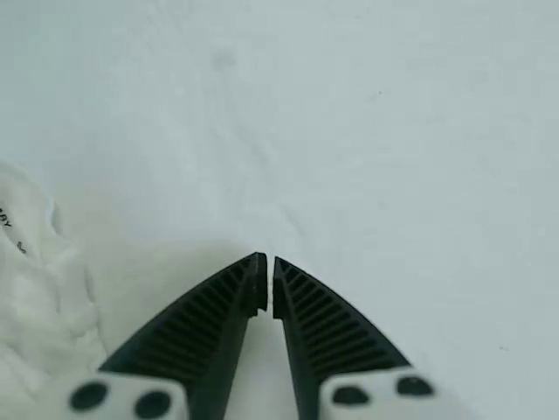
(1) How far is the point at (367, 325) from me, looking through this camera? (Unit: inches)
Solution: 3.8 inches
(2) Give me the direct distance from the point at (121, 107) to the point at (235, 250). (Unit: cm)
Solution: 7.6 centimetres
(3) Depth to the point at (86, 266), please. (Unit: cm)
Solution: 15.9 centimetres
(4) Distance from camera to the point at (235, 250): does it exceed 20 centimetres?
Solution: no
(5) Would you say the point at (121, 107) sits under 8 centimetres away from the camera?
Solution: no
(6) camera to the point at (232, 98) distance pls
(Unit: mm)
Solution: 159 millimetres
